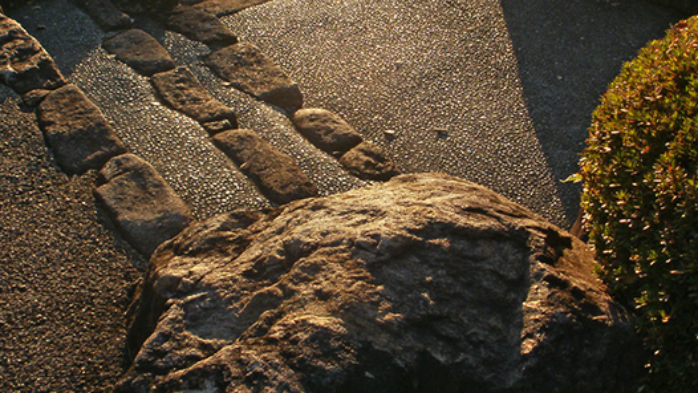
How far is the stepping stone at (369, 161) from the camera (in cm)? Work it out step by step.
Endpoints: (357, 144), (387, 180)
Physical size ≈ 26.9 cm
Size in the image = √((387 − 357)² + (180 − 144)²) = 47 px
Focal length ≈ 710 px
Distance from the camera = focal length × physical size ÷ size in the image = 710 × 26.9 ÷ 47 = 406.4 cm
